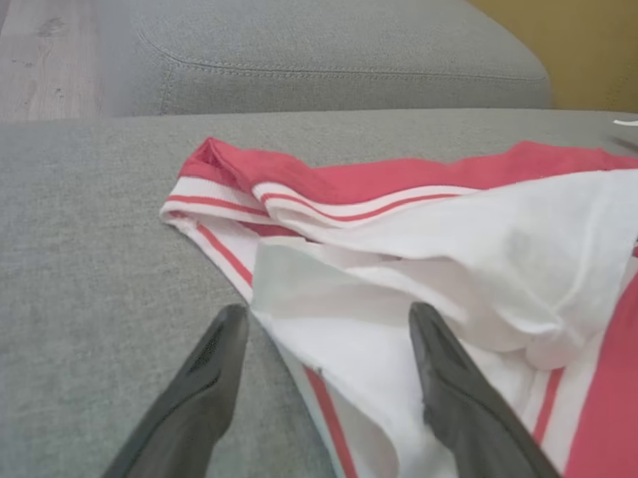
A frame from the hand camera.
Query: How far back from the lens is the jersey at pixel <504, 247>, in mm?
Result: Relative to the camera, the jersey at pixel <504, 247> sits at a depth of 124 mm.
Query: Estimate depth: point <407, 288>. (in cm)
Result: Seen from the camera, point <407, 288> lies at a depth of 12.0 cm.
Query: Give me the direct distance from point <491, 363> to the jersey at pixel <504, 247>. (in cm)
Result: The estimated distance from the jersey at pixel <504, 247> to point <491, 363> is 3.6 cm.
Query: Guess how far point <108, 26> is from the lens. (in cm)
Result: From the lens, point <108, 26> is about 51.9 cm away.
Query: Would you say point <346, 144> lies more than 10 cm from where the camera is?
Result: Yep.
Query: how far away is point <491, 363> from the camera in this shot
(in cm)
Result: Relative to the camera, point <491, 363> sits at a depth of 12.4 cm.
